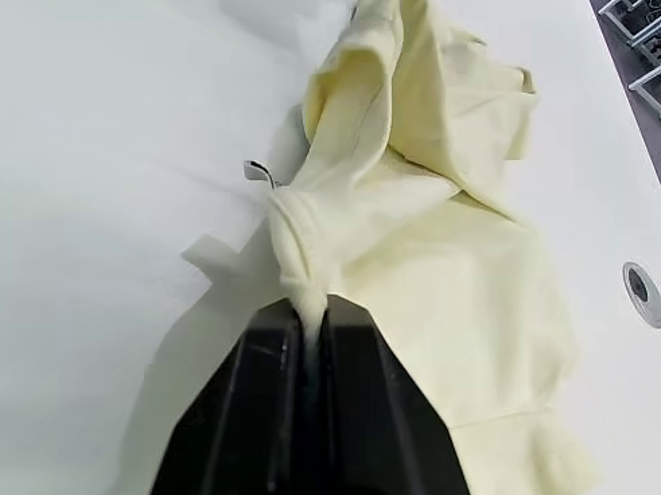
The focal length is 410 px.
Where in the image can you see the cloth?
(424,244)

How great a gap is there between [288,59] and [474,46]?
0.124 m

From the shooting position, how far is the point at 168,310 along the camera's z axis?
13.2 centimetres

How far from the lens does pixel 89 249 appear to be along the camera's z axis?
0.415 ft

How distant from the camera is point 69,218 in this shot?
5.01 inches

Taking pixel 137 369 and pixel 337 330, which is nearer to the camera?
pixel 337 330

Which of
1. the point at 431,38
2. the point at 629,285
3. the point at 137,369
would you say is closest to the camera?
the point at 137,369

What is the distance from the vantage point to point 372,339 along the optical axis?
0.237ft

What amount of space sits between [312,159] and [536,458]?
0.161 meters

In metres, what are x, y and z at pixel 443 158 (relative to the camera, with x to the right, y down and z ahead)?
(0.053, -0.041, 0.198)

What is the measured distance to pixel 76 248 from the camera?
0.410 feet

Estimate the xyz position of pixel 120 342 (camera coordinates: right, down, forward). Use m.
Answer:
(-0.064, 0.029, 0.121)

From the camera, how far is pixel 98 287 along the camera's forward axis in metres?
0.124

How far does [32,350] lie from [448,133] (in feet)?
0.601

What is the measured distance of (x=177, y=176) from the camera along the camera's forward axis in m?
0.155

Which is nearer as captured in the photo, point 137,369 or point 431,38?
point 137,369

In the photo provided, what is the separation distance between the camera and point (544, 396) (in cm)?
19.2

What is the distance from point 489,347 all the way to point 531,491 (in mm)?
63
